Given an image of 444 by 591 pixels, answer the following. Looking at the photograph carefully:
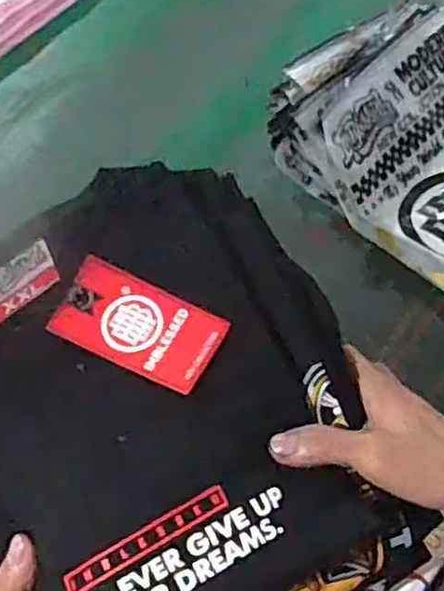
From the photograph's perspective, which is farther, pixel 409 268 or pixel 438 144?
pixel 438 144

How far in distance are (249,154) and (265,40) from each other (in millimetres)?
178

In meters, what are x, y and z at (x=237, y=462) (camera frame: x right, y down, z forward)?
(0.009, 0.089, 0.374)

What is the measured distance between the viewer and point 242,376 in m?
0.392

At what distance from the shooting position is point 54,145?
814 mm

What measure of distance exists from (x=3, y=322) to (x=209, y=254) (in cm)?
12.0

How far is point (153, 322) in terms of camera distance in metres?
0.403

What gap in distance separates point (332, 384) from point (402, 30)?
20.89 inches

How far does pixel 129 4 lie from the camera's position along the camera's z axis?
2.887 feet

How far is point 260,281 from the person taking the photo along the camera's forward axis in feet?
1.365

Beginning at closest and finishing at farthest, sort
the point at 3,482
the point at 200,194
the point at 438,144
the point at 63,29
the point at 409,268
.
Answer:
the point at 3,482 < the point at 200,194 < the point at 409,268 < the point at 438,144 < the point at 63,29

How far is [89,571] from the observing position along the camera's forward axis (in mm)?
360

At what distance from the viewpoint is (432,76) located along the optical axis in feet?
2.520

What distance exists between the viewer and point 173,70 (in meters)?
0.842

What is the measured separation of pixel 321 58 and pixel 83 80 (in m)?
0.266

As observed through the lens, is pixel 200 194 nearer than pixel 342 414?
No

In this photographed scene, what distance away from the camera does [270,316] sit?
407 millimetres

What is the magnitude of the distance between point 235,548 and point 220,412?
0.234 feet

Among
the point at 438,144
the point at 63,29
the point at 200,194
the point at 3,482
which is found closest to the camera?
the point at 3,482

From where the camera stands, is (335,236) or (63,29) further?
(63,29)

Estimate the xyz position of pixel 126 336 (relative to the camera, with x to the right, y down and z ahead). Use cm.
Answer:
(-5.1, 2.4, 40.0)

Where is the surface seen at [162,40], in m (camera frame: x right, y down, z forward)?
(-0.064, -0.290, 0.858)
